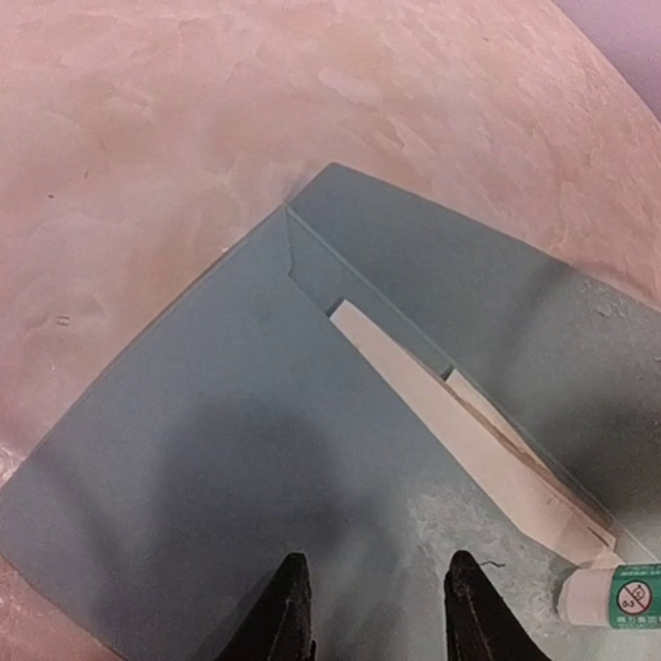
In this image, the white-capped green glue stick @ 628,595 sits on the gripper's right.
